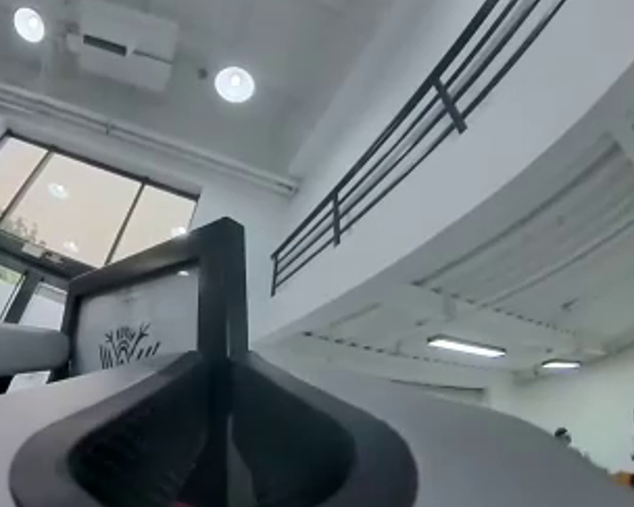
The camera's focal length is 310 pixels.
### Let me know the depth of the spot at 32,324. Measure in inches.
109.2 in

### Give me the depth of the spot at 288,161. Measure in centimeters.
511.7 cm

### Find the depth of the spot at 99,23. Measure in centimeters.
279.7 cm

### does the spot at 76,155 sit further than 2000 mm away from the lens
yes

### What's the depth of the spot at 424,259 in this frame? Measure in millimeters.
2063 mm

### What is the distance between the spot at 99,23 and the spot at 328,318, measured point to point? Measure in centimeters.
465.9 cm

